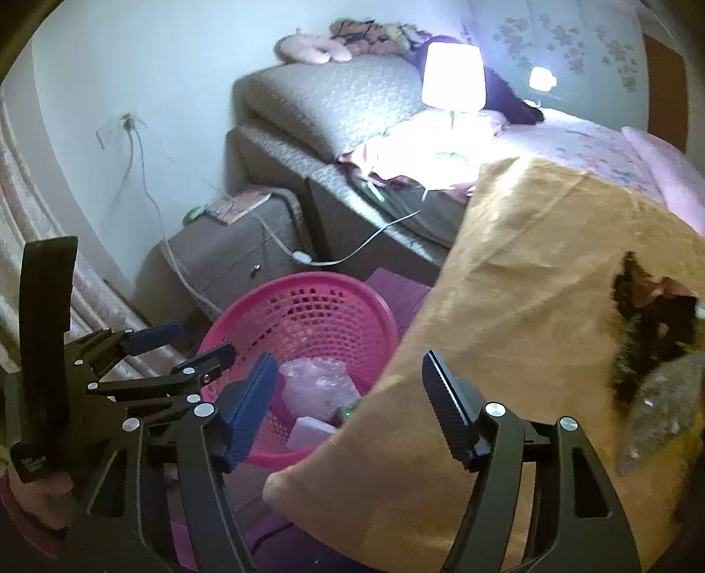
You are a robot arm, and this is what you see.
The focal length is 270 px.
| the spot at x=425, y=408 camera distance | 122 millimetres |
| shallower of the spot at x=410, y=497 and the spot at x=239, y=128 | The spot at x=410, y=497 |
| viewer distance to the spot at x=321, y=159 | 827 millimetres |
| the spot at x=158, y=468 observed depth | 56 millimetres |
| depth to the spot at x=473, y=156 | 686 millimetres |
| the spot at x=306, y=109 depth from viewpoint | 745 millimetres |
